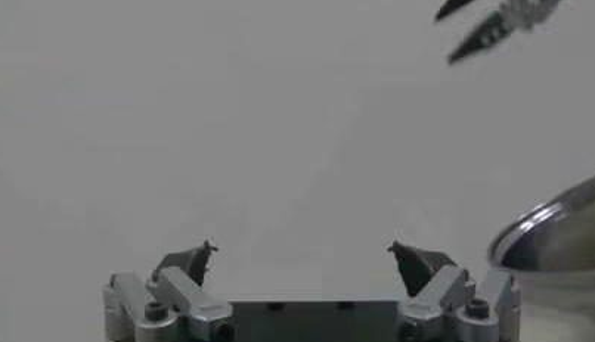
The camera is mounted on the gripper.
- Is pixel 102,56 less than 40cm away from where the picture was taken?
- No.
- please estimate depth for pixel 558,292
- Maybe 25.8cm.
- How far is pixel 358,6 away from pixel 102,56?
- About 32.4cm.
